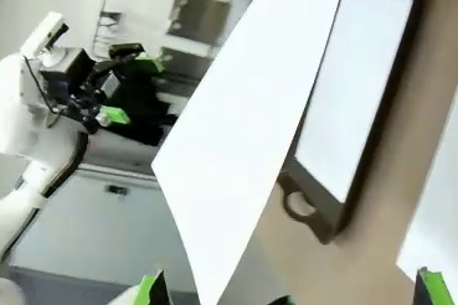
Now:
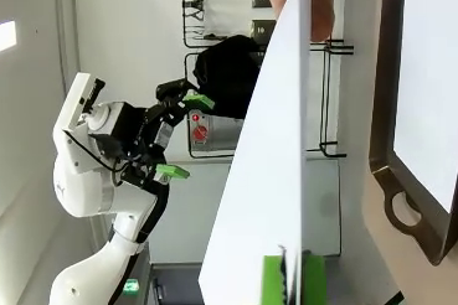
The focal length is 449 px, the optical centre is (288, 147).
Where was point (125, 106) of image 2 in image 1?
[82, 52]
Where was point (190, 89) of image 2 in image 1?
[142, 52]
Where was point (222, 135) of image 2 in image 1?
[106, 151]
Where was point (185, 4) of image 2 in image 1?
[103, 14]
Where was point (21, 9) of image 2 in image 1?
out of view
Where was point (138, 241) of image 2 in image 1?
[45, 194]
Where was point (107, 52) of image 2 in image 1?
[17, 41]
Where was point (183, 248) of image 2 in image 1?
[45, 256]
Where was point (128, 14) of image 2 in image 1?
[47, 8]
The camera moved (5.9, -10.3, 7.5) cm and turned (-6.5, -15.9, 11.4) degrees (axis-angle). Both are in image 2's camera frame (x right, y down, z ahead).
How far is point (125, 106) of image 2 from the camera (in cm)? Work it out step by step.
Same point in image 1: (82, 52)
Lens distortion: too large to triangulate
Depth ≈ 55.2 cm
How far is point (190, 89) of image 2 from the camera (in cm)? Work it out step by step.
Same point in image 1: (142, 52)
Lens distortion: too large to triangulate
Depth ≈ 56.1 cm
